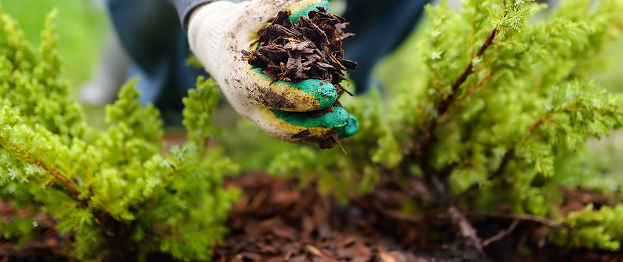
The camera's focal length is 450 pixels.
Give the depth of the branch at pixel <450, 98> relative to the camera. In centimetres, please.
Along the camera's viewing axis, the branch at pixel <450, 98> is 38.5 centimetres out.
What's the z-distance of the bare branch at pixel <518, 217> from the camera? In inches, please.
The camera sees the bare branch at pixel <518, 217> at a depth of 15.9 inches.
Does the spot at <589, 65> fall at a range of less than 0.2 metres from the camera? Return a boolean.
false
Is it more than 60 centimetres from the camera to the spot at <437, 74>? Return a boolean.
false
